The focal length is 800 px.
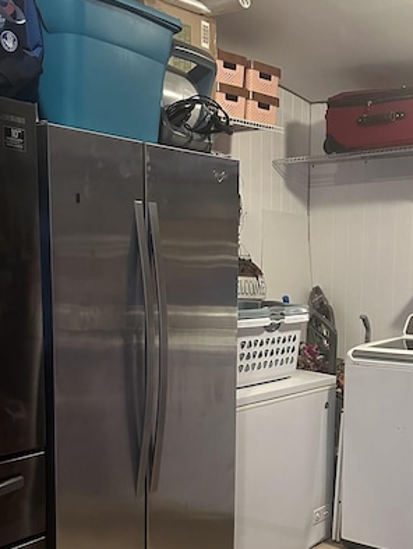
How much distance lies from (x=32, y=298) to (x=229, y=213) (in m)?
0.98

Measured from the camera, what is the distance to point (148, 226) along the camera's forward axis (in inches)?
98.6

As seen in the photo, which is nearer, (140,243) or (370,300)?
(140,243)

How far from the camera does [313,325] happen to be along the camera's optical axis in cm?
454

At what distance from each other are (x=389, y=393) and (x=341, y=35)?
166 cm

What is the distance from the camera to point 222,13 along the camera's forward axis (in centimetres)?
340

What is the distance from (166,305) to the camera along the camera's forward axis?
2.58m

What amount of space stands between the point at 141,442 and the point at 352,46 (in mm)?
2342

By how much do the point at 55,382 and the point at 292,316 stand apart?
154 centimetres

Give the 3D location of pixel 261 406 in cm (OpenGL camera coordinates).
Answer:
(22, -53, -319)

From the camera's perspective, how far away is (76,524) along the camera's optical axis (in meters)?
2.27

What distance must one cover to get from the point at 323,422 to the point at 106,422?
1495 mm

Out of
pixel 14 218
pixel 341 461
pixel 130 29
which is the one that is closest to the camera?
pixel 14 218

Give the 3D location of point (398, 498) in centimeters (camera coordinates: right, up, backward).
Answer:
(85, -99, -341)

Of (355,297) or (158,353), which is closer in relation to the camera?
(158,353)

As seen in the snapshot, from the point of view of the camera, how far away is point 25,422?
2075mm

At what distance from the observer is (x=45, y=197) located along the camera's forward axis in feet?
7.27

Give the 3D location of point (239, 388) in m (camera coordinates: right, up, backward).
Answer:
(0.13, -0.47, -3.25)

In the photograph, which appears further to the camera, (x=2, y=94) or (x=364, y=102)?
(x=364, y=102)

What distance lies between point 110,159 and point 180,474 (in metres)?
1.05

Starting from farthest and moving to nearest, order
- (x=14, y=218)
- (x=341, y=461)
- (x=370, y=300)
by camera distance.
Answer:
(x=370, y=300) > (x=341, y=461) > (x=14, y=218)

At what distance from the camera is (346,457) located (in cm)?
359

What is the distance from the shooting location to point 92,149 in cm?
233
